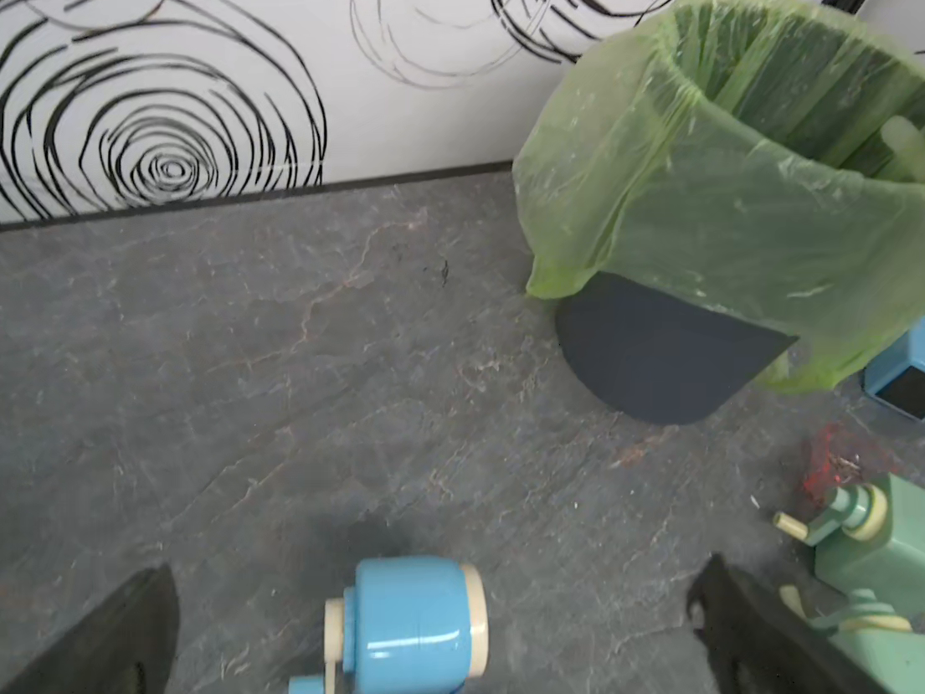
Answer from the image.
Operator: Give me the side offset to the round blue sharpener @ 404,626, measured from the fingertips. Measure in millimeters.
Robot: Around 14 millimetres left.
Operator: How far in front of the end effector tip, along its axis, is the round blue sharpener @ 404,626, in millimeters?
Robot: 106 millimetres ahead.
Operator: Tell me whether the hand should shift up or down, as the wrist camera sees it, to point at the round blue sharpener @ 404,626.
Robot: Looks like down.
